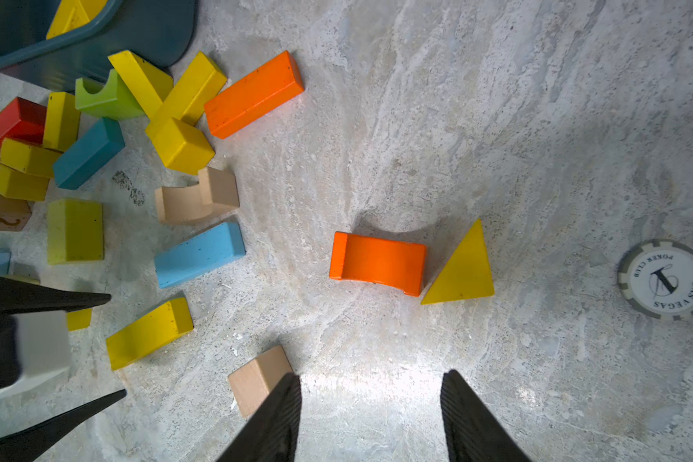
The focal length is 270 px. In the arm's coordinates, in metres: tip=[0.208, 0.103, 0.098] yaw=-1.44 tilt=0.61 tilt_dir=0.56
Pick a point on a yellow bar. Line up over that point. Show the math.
Yellow bar: pixel (165, 324)
Going straight down, the gripper lands at: (401, 324)
Error right in the image ≈ -0.203 m
Error up in the image ≈ -0.012 m
Image right, in the arm's axes = (cos(yaw), sin(yaw)) = (cos(-1.44), sin(-1.44)) = (0.130, -0.991)
Image up, in the arm's axes = (-sin(yaw), cos(yaw)) = (0.991, 0.130)
Move = error right × image right + error up × image up = -0.203 × (0.130, -0.991) + (-0.012) × (0.991, 0.130) = (-0.038, 0.200) m
Target = tip + move = (0.208, 0.103) + (-0.038, 0.200) = (0.170, 0.303) m
Distance to move = √((-0.038)² + 0.200²) = 0.204 m
Lined up before moving (within 0.02 m)? 0.204 ≥ 0.02, so no
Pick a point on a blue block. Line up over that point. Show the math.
Blue block: pixel (94, 150)
Going straight down, the gripper lands at: (401, 324)
Error right in the image ≈ -0.315 m
Error up in the image ≈ 0.145 m
Image right, in the arm's axes = (cos(yaw), sin(yaw)) = (cos(-1.44), sin(-1.44)) = (0.130, -0.991)
Image up, in the arm's axes = (-sin(yaw), cos(yaw)) = (0.991, 0.130)
Move = error right × image right + error up × image up = -0.315 × (0.130, -0.991) + 0.145 × (0.991, 0.130) = (0.103, 0.331) m
Target = tip + move = (0.208, 0.103) + (0.103, 0.331) = (0.311, 0.434) m
Distance to move = √(0.103² + 0.331²) = 0.347 m
Lined up before moving (within 0.02 m)? 0.347 ≥ 0.02, so no
